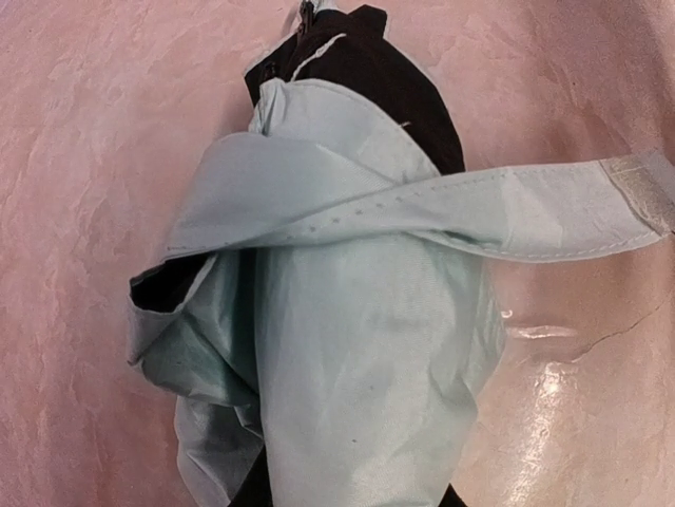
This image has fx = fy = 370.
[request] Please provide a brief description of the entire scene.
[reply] A bundle of pale, bluish-green fabric with a dark section near the top fills the middle of the photo. A band of the same pale fabric crosses it and extends to the right. Small dark tips are visible at the bottom edge, and the background is pinkish.
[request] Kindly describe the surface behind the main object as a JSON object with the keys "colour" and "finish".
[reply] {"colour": "pink", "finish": "shiny in places"}
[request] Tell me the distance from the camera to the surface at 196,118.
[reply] 0.147 meters
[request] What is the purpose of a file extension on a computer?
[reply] A file extension indicates the format of a file, which helps the operating system select a suitable program to open it.
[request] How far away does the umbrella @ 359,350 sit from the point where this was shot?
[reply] 0.056 meters
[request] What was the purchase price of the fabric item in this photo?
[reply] The photo cannot show its price.
